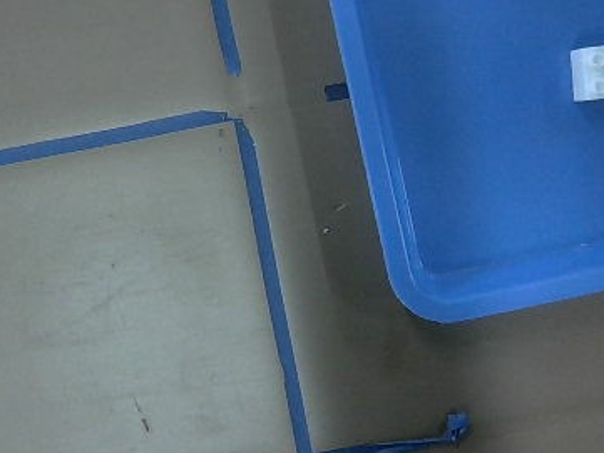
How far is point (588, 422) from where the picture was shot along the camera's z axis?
0.53 meters

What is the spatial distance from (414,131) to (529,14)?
0.10 metres

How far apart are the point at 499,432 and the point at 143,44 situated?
1.143ft

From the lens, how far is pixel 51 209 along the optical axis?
1.644 ft

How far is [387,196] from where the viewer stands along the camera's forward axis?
1.564ft

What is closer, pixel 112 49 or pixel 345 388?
pixel 112 49

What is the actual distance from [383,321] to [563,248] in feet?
0.41

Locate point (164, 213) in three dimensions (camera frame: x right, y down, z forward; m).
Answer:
(-0.090, -0.009, 0.504)

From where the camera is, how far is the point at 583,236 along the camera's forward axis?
1.691ft

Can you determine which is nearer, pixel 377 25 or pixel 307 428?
pixel 377 25

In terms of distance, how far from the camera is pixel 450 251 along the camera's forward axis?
1.685ft

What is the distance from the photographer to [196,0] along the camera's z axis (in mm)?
486

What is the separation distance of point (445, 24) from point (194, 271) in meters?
0.23

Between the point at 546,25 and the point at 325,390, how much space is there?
276 mm

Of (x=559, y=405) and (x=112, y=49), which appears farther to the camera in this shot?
(x=559, y=405)

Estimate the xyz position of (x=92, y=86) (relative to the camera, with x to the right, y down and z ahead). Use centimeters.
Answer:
(-13.5, -9.1, 49.1)

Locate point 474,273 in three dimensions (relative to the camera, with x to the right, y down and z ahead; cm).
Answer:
(11.2, 3.0, 51.3)

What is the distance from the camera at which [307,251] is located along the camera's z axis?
1.677 ft

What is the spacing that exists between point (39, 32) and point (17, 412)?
0.835 feet

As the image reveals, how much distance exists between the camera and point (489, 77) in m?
0.50

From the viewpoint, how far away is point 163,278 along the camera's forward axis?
1.674 ft
